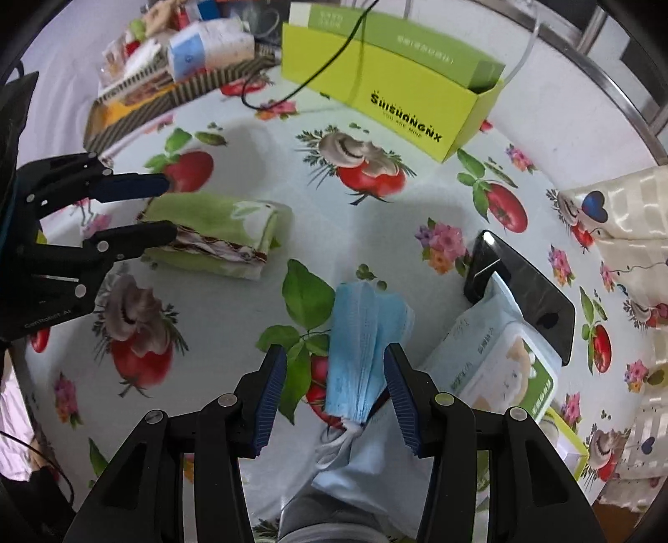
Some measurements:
Q1. Is there a black phone in view?
A1. Yes

